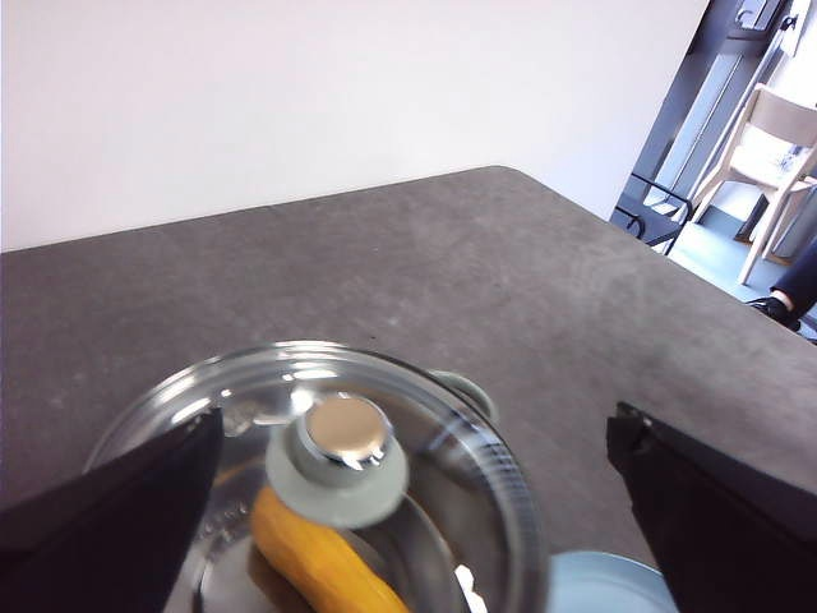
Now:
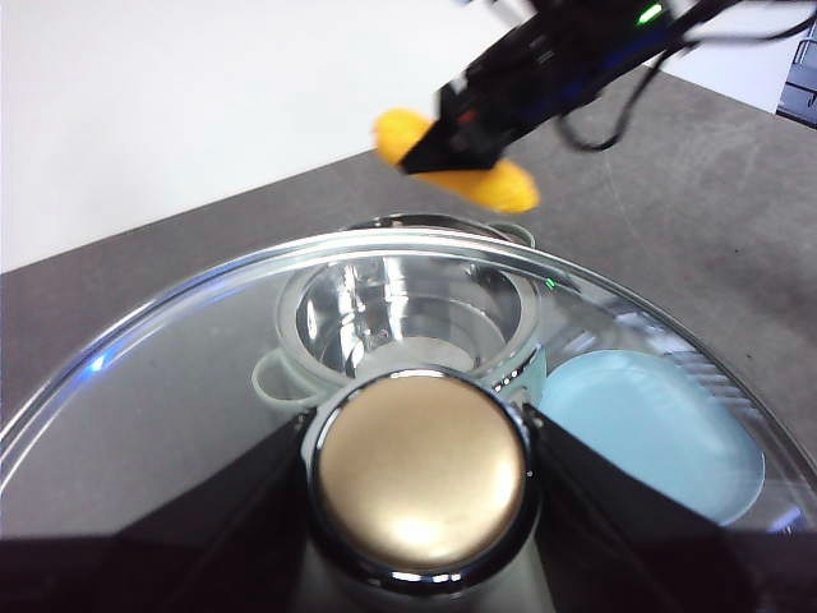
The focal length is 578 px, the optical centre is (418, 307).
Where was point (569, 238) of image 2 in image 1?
[480, 369]
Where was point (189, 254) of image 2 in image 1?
out of view
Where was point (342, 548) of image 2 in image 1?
moved
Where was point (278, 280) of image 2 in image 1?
out of view
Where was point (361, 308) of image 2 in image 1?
out of view
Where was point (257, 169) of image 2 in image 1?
[48, 219]
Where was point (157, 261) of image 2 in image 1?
out of view
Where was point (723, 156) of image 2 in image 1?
[614, 285]
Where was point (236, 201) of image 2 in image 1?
[6, 262]
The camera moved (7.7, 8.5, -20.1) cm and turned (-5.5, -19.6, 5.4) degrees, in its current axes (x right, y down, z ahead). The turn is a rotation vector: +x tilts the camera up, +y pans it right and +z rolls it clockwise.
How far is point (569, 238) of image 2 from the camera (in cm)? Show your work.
Match in image 1: (480, 369)
Lens distortion: small
Without the rotation = (480, 369) rotated by (5.5, 19.6, -5.4) degrees = (699, 300)
Shift in x = 699 − 569 = 130 px
Pixels from centre = 699 − 418 = 281 px
Depth = (focal length × move right − pixels from centre × move ahead) ÷ shift = (578 × 7.7 − 281 × (-20.1)) ÷ 130 = (4450.6 − (-5648.1)) ÷ 130 = 10098.7 ÷ 130 = 77.7 cm
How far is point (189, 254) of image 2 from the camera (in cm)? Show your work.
Match in image 1: out of view, so can't triangulate
Depth ≈ 79.6 cm
